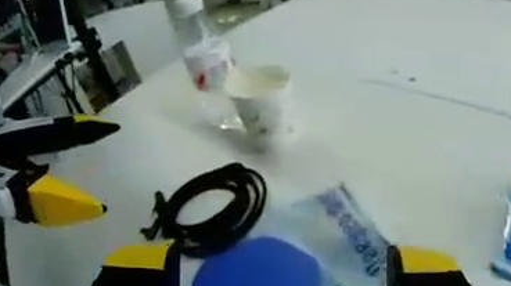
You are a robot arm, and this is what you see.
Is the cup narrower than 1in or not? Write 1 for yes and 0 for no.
0
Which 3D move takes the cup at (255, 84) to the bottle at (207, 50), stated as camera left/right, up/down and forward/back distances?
2.2in to the left, 1.6in up, 0.1in back
